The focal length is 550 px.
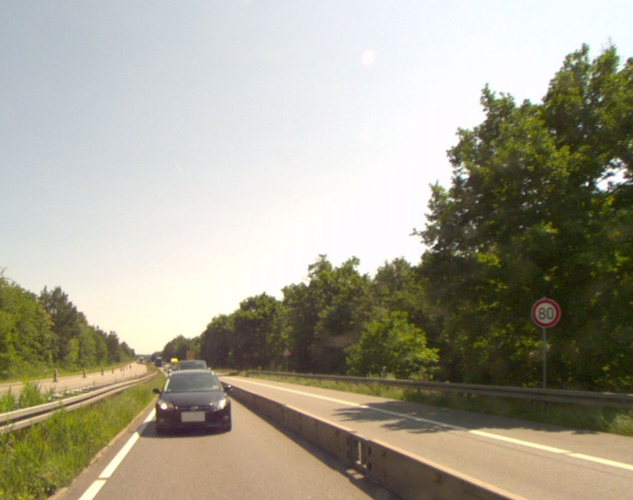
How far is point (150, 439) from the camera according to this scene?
1165cm

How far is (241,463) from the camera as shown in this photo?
341 inches

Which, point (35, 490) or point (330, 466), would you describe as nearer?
point (35, 490)

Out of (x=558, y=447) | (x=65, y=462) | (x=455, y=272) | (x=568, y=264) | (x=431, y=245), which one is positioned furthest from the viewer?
(x=431, y=245)

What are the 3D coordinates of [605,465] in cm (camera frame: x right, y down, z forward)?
(422, 328, 885)

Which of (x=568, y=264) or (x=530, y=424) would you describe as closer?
(x=530, y=424)

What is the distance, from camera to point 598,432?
12.4 meters

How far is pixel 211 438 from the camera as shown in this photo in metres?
11.6

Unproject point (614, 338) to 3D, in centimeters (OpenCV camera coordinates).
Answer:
(722, 240, 1556)

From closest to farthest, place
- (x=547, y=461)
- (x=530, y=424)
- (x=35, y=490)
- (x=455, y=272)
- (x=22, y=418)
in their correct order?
1. (x=35, y=490)
2. (x=22, y=418)
3. (x=547, y=461)
4. (x=530, y=424)
5. (x=455, y=272)

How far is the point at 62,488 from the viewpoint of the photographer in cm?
605

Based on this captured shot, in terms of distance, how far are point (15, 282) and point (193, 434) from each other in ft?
230

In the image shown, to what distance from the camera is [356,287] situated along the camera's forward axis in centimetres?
6156

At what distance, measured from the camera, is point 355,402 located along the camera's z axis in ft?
70.4

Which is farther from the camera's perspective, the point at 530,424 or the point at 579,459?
the point at 530,424

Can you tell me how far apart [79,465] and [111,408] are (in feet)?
25.1

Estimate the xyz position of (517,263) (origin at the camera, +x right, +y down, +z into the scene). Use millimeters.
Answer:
(5181, 538, 16695)

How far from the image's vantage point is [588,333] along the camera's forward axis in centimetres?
1656

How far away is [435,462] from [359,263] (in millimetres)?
67400

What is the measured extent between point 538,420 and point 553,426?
1.97 feet

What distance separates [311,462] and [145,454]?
3.24 metres

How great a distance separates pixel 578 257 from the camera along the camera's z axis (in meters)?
16.4

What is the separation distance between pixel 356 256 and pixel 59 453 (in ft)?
225
